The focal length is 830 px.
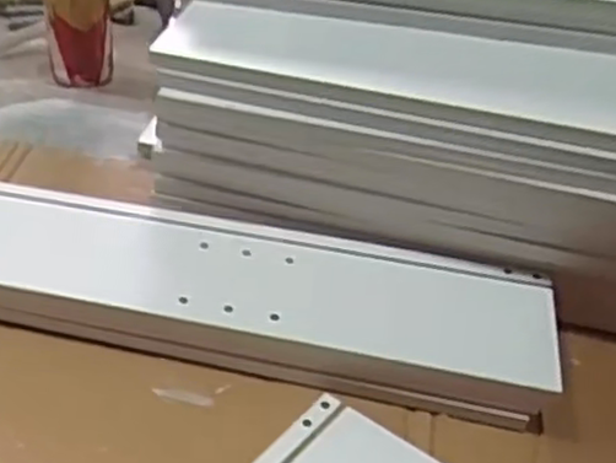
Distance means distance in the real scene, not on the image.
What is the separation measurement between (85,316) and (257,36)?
0.292 metres

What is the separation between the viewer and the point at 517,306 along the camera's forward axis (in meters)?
0.614

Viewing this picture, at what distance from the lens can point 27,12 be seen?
39.79 inches

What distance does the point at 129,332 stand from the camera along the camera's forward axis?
1.865 ft

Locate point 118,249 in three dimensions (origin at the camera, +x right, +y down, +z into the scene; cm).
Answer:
(-14.3, 1.3, 61.8)

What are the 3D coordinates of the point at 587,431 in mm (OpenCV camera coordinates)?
(183, 135, 579)

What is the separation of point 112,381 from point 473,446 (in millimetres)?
242

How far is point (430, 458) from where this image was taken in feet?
1.682

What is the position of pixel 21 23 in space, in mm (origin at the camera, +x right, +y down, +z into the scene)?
(-344, -249, 989)

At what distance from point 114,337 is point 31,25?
56.1 cm

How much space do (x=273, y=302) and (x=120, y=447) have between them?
14.8 cm

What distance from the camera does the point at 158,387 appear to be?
1.816ft

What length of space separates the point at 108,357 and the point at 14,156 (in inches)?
11.84

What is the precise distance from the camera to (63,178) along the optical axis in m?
0.753

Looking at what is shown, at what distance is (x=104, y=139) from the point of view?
821 millimetres

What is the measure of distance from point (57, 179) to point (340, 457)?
0.400 metres

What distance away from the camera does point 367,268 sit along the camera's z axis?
0.620 metres

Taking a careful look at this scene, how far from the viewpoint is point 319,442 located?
512 millimetres
